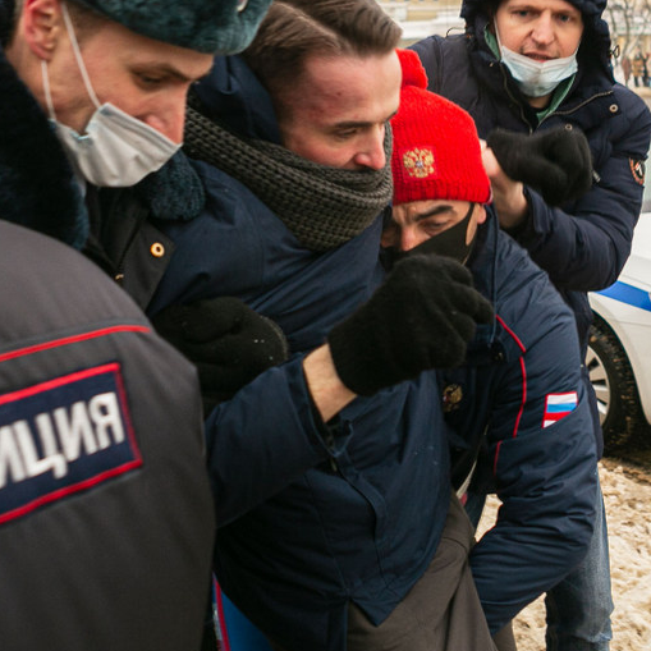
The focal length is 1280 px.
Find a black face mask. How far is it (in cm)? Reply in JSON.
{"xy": [438, 244], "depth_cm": 162.8}
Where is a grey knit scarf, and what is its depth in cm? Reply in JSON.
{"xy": [294, 183], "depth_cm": 146.6}
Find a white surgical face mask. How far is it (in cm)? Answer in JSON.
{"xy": [108, 136], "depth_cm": 139.9}
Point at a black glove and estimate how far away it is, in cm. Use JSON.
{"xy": [409, 324], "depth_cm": 127.4}
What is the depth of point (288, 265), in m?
1.47
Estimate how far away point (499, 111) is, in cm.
225.3
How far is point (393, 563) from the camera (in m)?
1.48
